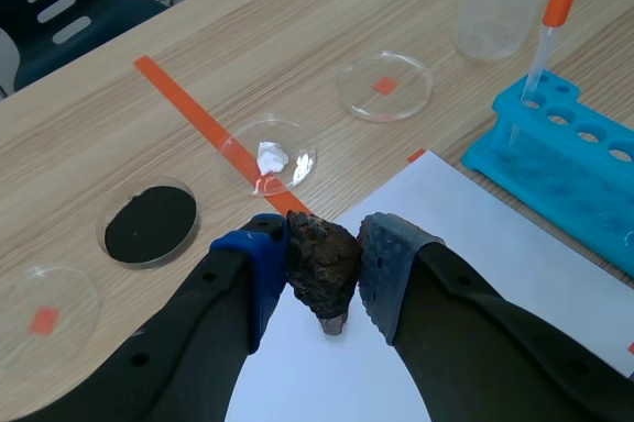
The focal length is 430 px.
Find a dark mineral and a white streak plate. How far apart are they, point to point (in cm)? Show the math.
Dark mineral: at (318, 280), depth ≈ 13.2 cm
White streak plate: at (447, 218), depth ≈ 33.7 cm
Gap across the image ≈ 11.9 cm
Depth gap = 33.7 − 13.2 = 20.5 cm
Total distance = √(gap across the image² + depth gap²) = √(11.9² + 20.5²) = 23.7 cm
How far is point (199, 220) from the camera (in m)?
0.366
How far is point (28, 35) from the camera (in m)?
0.990
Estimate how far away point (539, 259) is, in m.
0.310
